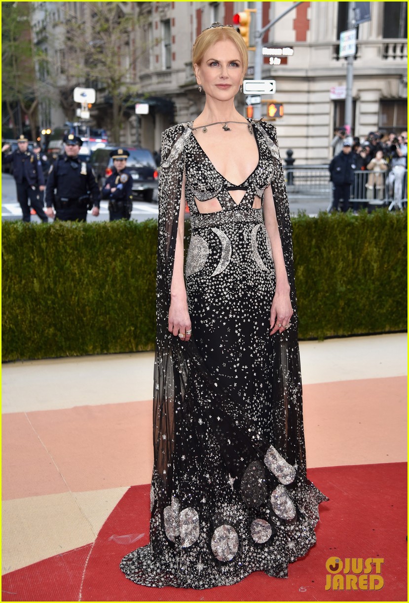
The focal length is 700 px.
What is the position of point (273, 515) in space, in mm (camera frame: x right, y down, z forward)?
(338, 1048, 3418)

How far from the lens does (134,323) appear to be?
7512mm

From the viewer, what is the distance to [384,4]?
101 feet

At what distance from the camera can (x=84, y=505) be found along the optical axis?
414cm

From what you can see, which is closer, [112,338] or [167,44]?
[112,338]

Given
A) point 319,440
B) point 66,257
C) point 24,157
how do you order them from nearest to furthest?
point 319,440 < point 66,257 < point 24,157

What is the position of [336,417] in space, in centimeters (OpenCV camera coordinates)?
(105, 92, 556)

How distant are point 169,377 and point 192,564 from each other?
0.88 m

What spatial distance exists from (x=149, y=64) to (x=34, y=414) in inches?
1771

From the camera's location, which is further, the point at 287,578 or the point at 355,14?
the point at 355,14

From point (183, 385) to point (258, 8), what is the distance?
1714 centimetres

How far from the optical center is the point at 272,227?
11.6 feet

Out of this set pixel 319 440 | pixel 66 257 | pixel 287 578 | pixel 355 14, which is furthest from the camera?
pixel 355 14

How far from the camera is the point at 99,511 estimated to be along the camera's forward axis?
4.05m

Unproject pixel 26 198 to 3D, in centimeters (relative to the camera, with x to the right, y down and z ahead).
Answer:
(-436, -254, 1716)

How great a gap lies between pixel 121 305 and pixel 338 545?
435 centimetres

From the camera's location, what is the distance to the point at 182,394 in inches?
134

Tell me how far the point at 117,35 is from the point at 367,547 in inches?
1644

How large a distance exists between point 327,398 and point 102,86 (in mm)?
55806

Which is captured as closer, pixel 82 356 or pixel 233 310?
pixel 233 310

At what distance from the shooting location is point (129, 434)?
17.3 ft

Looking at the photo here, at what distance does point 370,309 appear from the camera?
8102 mm

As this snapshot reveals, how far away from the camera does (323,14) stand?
29078mm
